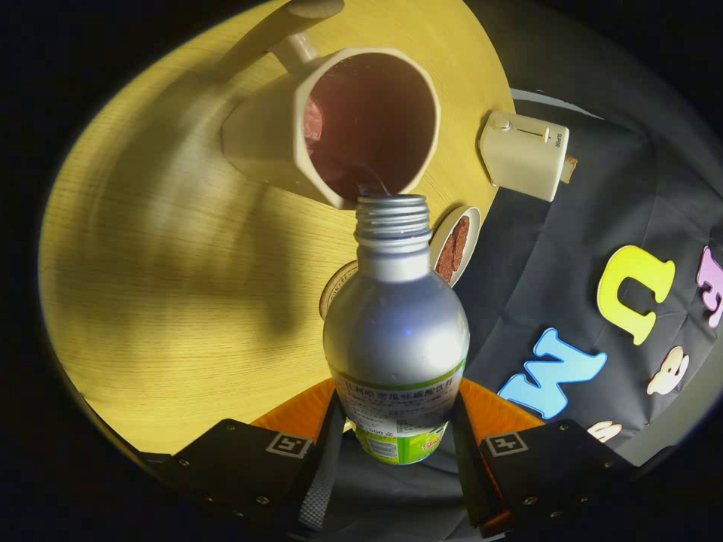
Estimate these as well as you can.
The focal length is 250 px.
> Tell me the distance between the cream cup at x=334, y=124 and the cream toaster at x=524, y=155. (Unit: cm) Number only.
38.2
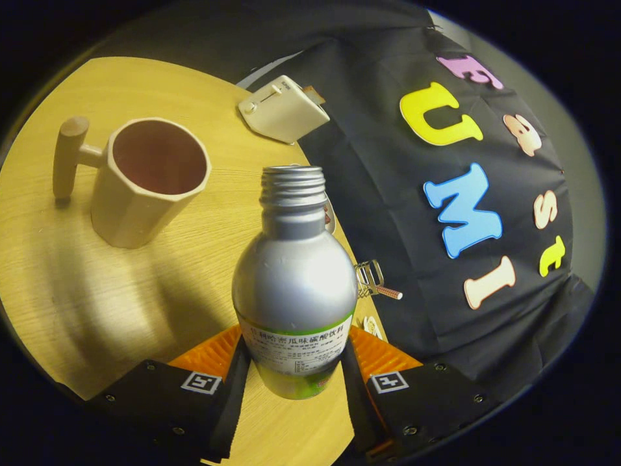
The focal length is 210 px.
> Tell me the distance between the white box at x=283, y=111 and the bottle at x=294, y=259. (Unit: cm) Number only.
51.7
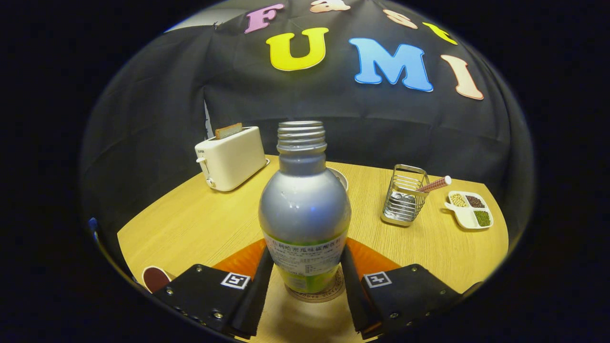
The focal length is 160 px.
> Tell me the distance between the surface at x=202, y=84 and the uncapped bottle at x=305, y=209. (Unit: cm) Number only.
120.3
